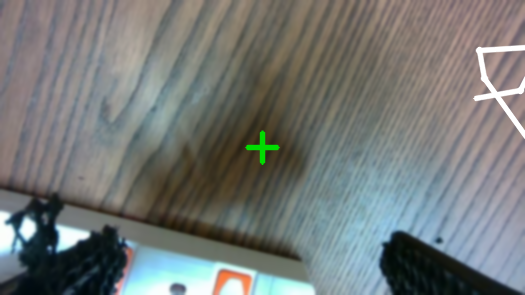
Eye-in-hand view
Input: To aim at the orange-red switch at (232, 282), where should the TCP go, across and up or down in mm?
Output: left by 12, down by 34
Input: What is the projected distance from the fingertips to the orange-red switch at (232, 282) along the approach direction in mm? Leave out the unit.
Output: 11
